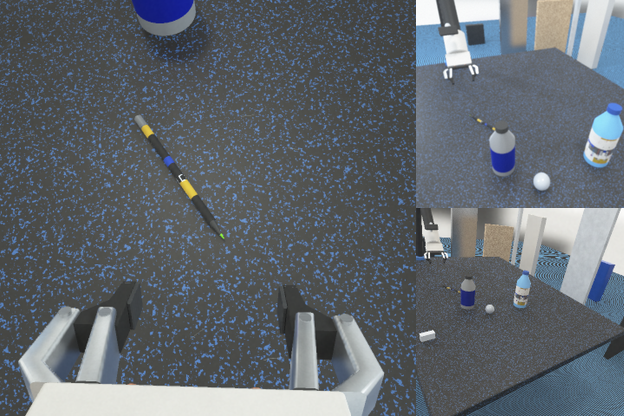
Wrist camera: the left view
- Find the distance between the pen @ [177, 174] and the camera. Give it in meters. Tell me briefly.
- The camera sees the pen @ [177, 174] at a depth of 0.286 m.
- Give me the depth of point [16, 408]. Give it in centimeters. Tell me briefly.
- The z-distance from the camera to point [16, 408] is 24.6 cm.
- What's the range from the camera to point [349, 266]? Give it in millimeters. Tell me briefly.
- Point [349, 266] sits 253 mm from the camera.
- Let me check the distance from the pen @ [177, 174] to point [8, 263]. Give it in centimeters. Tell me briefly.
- From the pen @ [177, 174] to point [8, 263] it is 15.3 cm.
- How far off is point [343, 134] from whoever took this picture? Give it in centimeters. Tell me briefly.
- The z-distance from the camera to point [343, 134] is 29.1 cm.
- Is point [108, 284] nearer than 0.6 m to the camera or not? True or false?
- true
